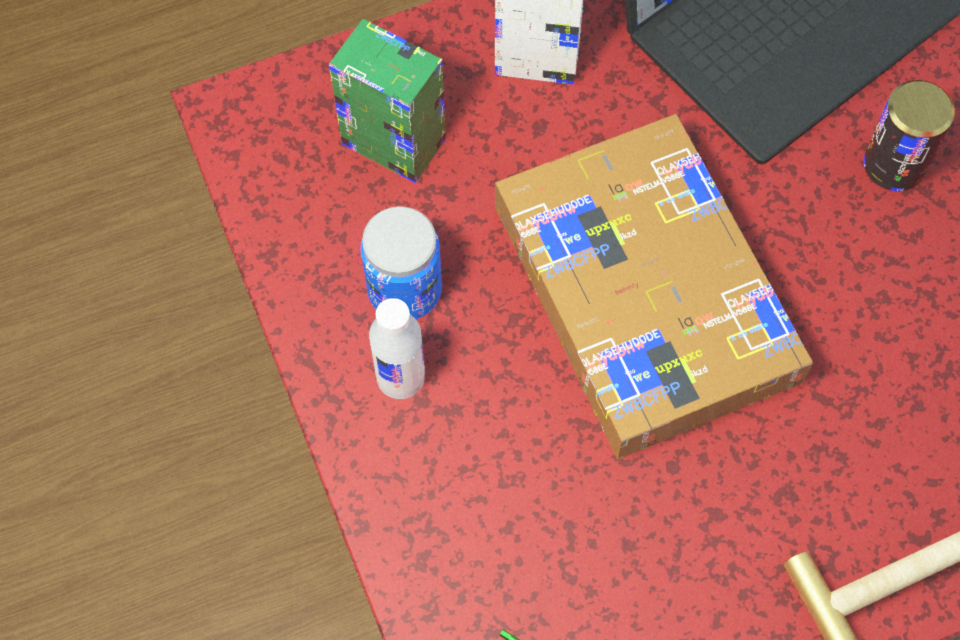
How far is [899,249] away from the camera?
66.09 inches

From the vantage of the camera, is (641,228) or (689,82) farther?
(689,82)

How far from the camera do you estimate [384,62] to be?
1.584m

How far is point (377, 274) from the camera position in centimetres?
155.8

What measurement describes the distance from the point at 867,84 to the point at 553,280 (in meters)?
0.435

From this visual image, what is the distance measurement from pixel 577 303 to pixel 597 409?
10.6 centimetres

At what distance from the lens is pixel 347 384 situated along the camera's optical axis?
5.318 feet

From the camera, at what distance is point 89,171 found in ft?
9.081

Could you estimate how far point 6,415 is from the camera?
2.592 metres

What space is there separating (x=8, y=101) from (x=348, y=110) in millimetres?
1372

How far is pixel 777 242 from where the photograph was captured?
1.682m

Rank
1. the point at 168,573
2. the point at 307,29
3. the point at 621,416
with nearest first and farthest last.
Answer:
1. the point at 621,416
2. the point at 168,573
3. the point at 307,29

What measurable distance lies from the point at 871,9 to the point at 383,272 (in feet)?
2.119

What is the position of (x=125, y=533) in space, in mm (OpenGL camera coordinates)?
(-551, -332, -2513)

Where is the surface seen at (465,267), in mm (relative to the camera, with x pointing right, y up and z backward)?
(-15, 54, -1672)

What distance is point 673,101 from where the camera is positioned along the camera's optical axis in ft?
5.743

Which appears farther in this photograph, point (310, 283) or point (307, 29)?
point (307, 29)
